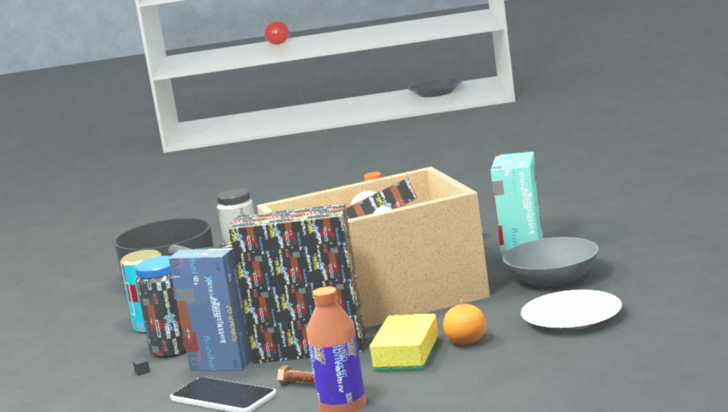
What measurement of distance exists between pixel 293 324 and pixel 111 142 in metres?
1.802

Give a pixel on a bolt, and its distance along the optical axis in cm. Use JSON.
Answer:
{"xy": [294, 376], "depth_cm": 194.4}

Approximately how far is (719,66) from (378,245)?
1.725m

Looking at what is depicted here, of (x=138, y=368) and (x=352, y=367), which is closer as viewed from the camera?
(x=352, y=367)

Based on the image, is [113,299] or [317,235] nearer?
[317,235]

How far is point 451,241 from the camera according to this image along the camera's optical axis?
2.140 m

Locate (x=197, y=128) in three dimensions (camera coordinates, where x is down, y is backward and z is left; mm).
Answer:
(-204, -3682, 439)

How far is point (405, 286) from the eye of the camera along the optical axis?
213.3 centimetres

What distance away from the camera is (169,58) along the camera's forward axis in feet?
12.101

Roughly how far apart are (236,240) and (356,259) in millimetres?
200

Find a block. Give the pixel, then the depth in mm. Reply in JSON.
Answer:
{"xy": [141, 366], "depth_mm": 2071}

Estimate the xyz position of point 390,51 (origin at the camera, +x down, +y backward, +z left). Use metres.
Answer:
(-0.490, -4.434, -0.083)

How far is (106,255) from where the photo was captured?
2698 millimetres

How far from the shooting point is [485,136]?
3.175 meters

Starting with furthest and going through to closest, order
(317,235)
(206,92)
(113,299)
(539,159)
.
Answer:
(206,92) > (539,159) > (113,299) > (317,235)

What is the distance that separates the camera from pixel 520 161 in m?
2.294

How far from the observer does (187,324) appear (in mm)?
2038

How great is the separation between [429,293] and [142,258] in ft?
1.505

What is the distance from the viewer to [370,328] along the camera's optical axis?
212.4 centimetres
